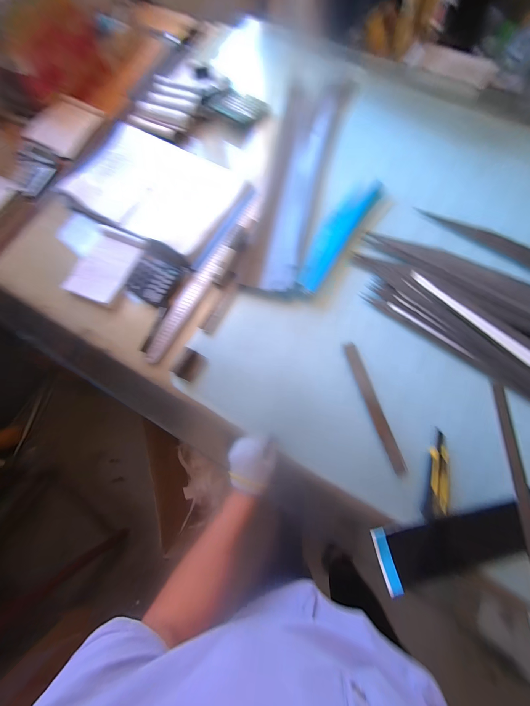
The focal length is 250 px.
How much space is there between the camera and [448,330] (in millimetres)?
580

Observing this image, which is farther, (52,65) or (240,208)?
(52,65)

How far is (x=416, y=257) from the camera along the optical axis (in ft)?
2.060

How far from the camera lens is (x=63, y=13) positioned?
0.813m

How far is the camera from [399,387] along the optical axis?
22.87 inches

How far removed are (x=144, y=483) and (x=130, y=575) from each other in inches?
16.76

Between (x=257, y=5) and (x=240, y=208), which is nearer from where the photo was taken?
(x=240, y=208)

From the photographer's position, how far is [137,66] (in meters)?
1.037

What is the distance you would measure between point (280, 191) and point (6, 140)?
36.87 inches

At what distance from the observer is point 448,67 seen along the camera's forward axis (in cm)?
150.5

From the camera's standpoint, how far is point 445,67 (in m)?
1.502

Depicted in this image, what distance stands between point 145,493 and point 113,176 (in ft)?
4.515

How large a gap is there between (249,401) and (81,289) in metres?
0.528

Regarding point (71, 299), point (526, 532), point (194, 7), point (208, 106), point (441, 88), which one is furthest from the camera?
point (194, 7)

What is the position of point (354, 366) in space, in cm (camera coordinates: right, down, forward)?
(20.8, 3.1, 57.6)

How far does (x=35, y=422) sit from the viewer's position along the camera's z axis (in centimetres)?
138.8

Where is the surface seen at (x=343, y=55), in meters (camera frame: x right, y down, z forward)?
(0.279, -1.055, 0.881)

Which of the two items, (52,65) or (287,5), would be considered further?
(287,5)

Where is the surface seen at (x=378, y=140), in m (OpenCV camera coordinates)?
(0.360, -0.677, 0.791)

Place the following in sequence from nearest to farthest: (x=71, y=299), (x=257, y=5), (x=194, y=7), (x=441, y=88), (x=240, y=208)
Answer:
(x=71, y=299) → (x=240, y=208) → (x=441, y=88) → (x=194, y=7) → (x=257, y=5)

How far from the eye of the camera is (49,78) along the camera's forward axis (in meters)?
0.844

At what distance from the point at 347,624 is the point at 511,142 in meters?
1.278

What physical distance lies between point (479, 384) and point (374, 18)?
2489 millimetres
